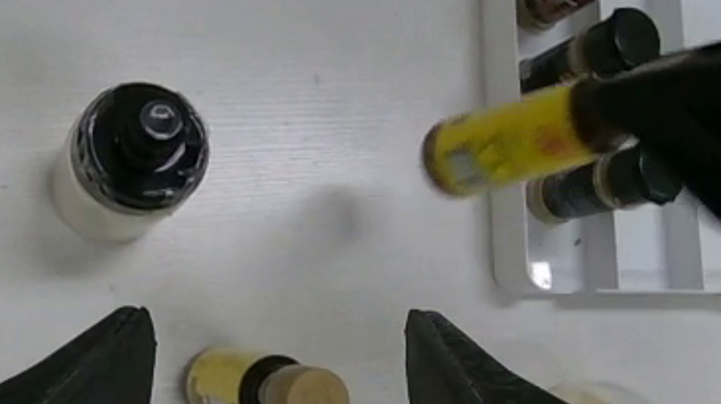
| object width the yellow label at (515,140) | 33 mm |
| closer: the slim bottle at (270,395) or the tray | the slim bottle |
| the yellow label at (515,140) camera depth | 334 mm |
